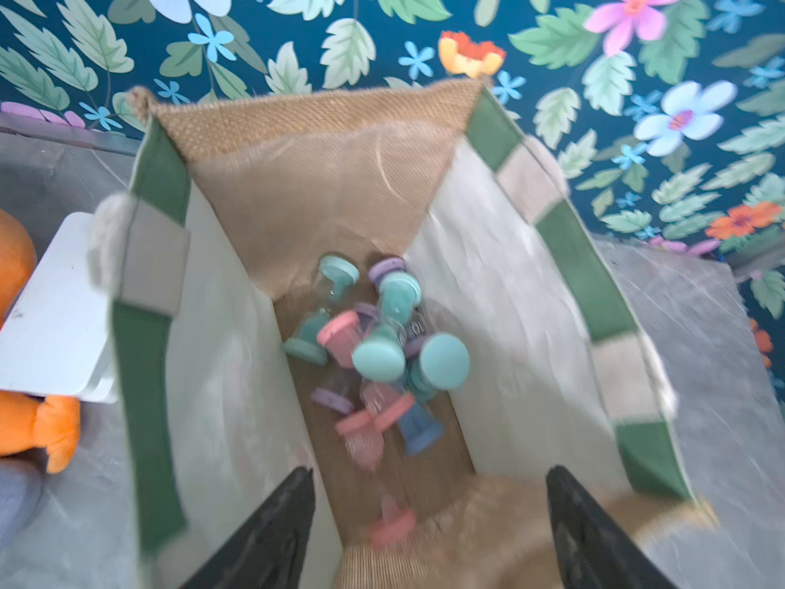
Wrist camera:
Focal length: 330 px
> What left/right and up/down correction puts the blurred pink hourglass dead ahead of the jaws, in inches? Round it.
1 in to the left, 8 in down
